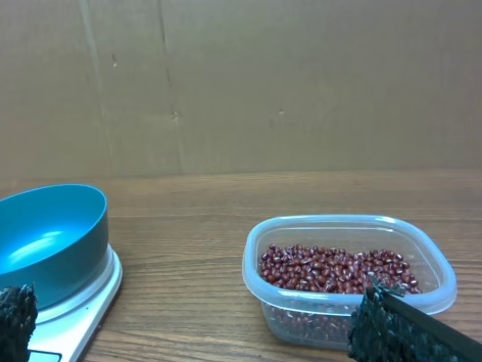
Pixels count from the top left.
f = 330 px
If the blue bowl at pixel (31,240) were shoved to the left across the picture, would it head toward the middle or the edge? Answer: the edge
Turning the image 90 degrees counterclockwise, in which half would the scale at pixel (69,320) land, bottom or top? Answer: bottom
